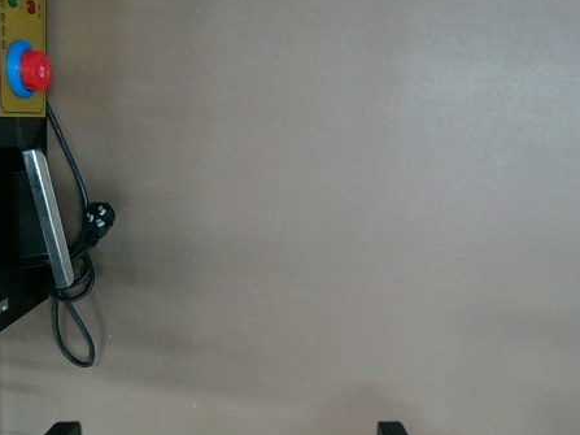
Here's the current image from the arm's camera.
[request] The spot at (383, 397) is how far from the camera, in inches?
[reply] Depth: 24.9 in.
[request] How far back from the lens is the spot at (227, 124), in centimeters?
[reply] I'd estimate 57.4 cm.
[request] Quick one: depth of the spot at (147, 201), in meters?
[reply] Approximately 0.597 m.
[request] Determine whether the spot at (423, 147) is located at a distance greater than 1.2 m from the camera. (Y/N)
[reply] N
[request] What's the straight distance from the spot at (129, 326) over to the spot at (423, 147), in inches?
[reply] About 16.6 in, straight-line.
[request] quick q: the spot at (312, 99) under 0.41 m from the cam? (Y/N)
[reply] N
